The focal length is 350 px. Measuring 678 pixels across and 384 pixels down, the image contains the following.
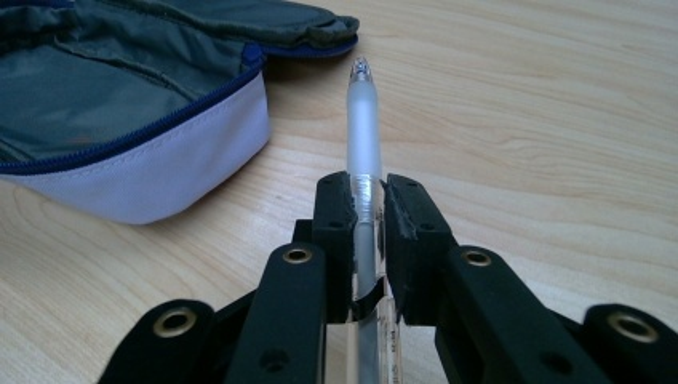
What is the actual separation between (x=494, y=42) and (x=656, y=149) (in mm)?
125

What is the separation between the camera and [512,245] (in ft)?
0.522

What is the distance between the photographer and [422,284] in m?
0.078

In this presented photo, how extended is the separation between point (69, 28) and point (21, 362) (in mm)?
230

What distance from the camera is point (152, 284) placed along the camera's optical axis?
0.151 m

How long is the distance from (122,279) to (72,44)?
20.0cm

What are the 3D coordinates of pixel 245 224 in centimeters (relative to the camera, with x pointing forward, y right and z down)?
(16.8, -4.5, 1.6)

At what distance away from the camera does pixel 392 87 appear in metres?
0.227

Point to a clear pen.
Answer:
(362, 120)

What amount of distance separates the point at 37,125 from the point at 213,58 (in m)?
0.105

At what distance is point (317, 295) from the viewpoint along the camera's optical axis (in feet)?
0.200

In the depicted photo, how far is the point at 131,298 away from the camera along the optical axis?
0.483ft

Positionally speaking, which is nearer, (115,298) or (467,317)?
(467,317)

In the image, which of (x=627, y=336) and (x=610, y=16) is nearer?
(x=627, y=336)

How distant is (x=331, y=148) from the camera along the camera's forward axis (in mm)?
196

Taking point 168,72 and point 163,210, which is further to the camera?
point 168,72

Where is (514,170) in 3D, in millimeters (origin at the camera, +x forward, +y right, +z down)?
(185, 94, -11)

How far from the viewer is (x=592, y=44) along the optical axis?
0.255m
